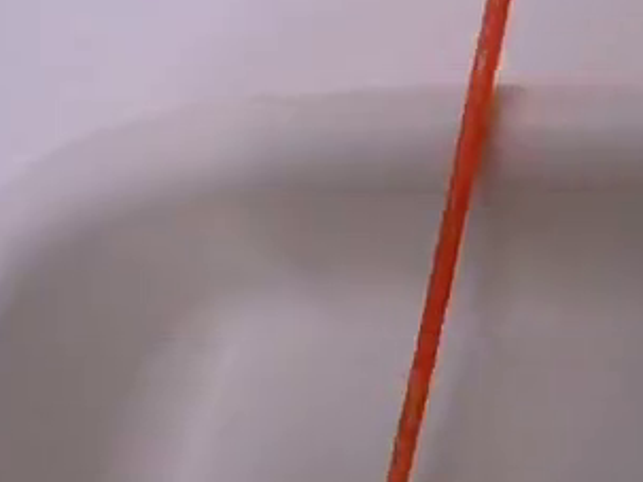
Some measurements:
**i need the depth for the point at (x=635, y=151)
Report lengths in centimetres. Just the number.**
9.9

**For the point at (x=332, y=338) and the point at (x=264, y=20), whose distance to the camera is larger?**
point at (x=264, y=20)

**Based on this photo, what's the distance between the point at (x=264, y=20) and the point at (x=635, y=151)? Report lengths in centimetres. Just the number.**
9.6

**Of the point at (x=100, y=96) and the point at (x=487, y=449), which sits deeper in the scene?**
point at (x=100, y=96)

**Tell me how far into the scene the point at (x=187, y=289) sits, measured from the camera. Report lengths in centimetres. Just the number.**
14.7

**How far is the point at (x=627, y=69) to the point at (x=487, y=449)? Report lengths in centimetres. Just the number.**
6.9

